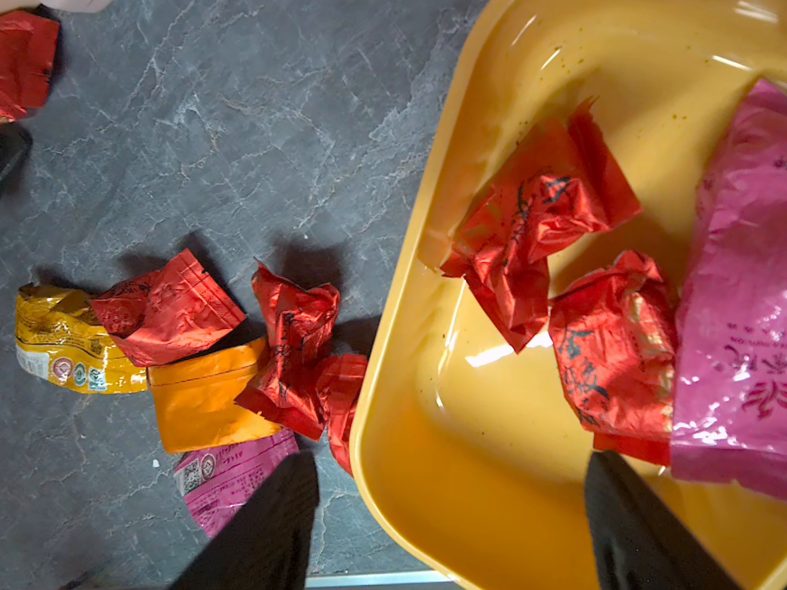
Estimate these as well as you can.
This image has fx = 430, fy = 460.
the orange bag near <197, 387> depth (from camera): 27.7 centimetres
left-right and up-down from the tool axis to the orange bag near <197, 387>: 16.0 centimetres left; 11.7 centimetres down
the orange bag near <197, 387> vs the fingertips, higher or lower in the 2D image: higher
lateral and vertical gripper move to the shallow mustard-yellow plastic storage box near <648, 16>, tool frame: 7.7 centimetres right; 8.4 centimetres up
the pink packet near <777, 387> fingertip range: 11.5 centimetres
